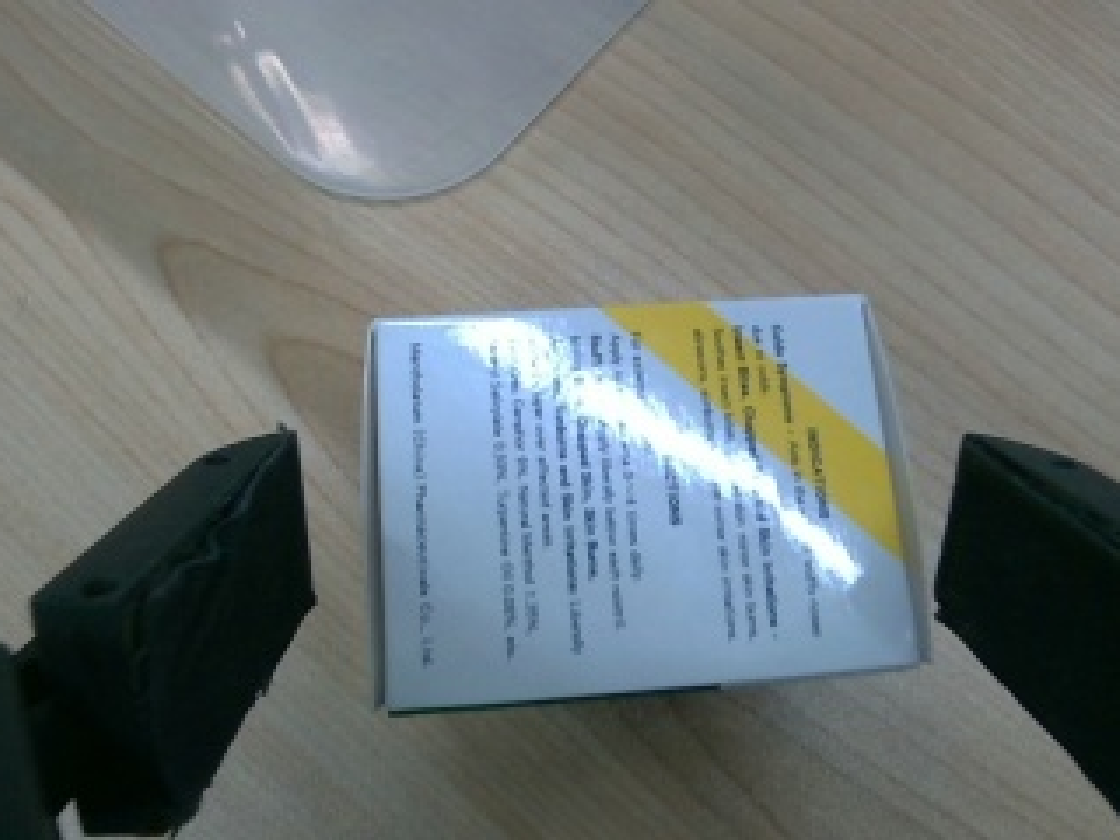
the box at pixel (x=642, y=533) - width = 0.043 m
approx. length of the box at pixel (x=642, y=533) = 0.061 m
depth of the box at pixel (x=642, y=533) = 0.084 m
